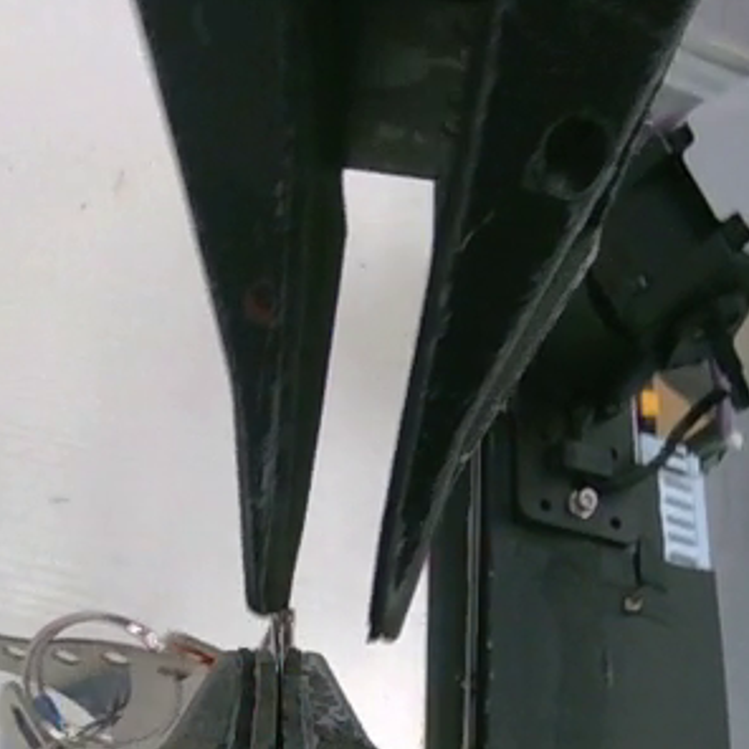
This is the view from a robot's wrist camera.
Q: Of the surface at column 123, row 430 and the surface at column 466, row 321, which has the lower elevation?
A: the surface at column 123, row 430
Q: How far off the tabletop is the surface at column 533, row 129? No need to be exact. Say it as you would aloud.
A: thirty-four centimetres
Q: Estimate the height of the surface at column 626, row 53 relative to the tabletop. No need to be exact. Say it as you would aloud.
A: thirty-five centimetres
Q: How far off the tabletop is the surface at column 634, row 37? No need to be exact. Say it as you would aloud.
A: thirty-five centimetres
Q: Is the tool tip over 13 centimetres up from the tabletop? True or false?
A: true
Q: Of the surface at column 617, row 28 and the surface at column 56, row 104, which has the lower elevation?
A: the surface at column 56, row 104
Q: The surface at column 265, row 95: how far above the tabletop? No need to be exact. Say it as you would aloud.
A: thirty-three centimetres
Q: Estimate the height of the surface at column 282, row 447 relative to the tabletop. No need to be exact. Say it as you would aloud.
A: twenty-nine centimetres
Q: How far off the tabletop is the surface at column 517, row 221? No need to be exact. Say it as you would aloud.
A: thirty-three centimetres
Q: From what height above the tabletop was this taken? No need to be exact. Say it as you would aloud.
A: forty-two centimetres
